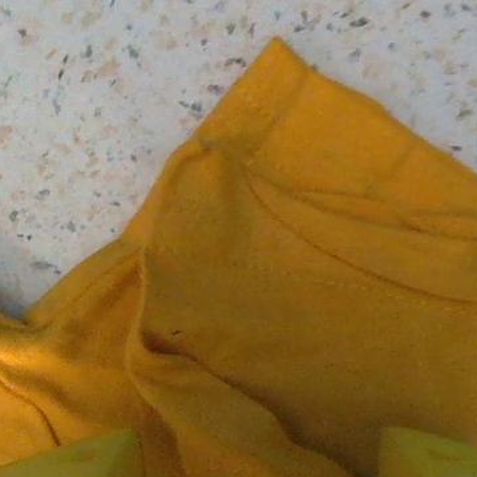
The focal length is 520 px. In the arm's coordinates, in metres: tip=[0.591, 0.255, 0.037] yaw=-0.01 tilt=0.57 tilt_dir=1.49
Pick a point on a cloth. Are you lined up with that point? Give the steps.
Cloth: pixel (316, 285)
Spot straight below the gripper: (258, 447)
Error right in the picture ≈ 0.013 m
Error up in the picture ≈ 0.030 m
Picture right, in the arm's axes = (cos(yaw), sin(yaw)) = (cos(-0.01), sin(-0.01)) = (1.000, -0.010)
Picture up, in the arm's axes = (-sin(yaw), cos(yaw)) = (0.010, 1.000)
Move = error right × picture right + error up × picture up = 0.013 × (1.000, -0.010) + 0.030 × (0.010, 1.000) = (0.013, 0.030) m
Goal = tip + move = (0.591, 0.255) + (0.013, 0.030) = (0.604, 0.285) m
Length of the move = √(0.013² + 0.030²) = 0.033 m
Lined up (within 0.02 m)? 0.033 ≥ 0.02, so no
